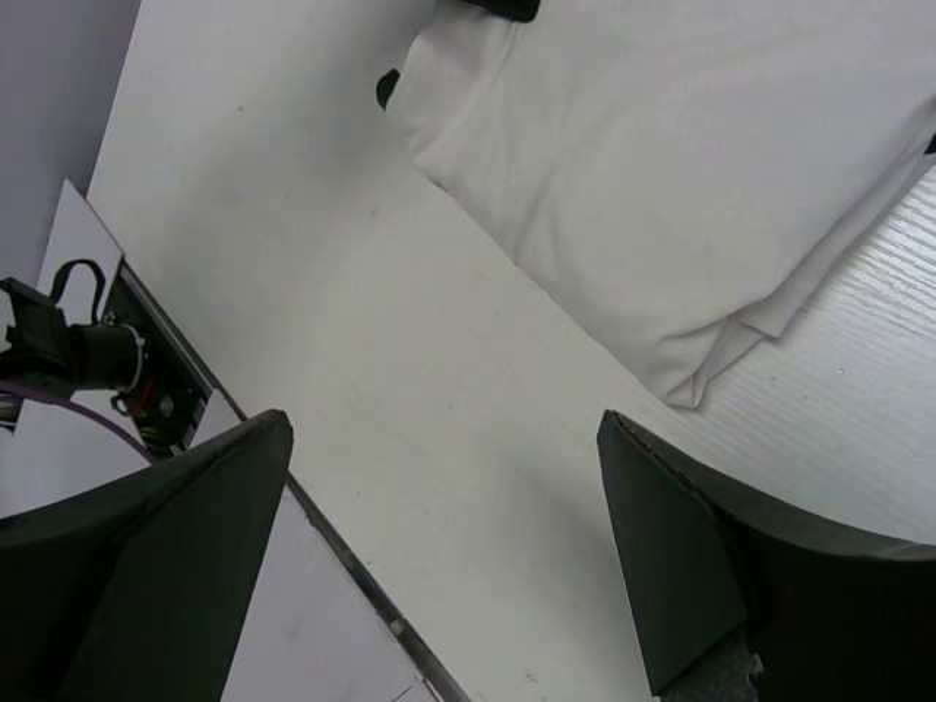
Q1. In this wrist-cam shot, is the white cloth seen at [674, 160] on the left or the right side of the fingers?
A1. Right

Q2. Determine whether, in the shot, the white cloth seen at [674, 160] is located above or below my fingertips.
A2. Above

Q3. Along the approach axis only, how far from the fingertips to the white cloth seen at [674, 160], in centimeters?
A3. 16.3 cm

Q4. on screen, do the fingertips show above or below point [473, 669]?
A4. Above

